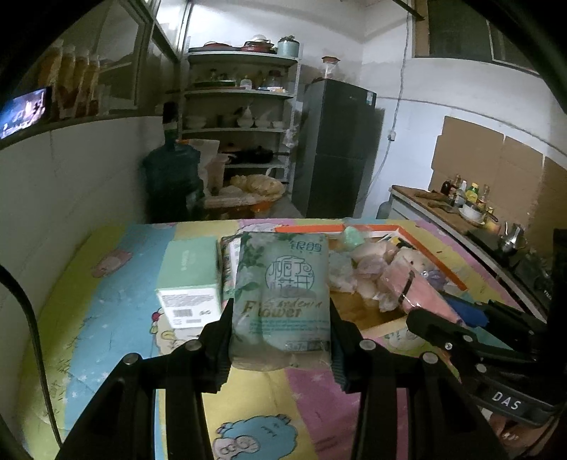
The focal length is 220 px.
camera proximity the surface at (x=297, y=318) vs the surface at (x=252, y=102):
surface at (x=297, y=318)
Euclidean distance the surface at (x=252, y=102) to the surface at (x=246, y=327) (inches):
87.0
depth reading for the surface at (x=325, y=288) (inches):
4.1
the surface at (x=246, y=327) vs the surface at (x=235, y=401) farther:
surface at (x=235, y=401)
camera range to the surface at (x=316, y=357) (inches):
3.4
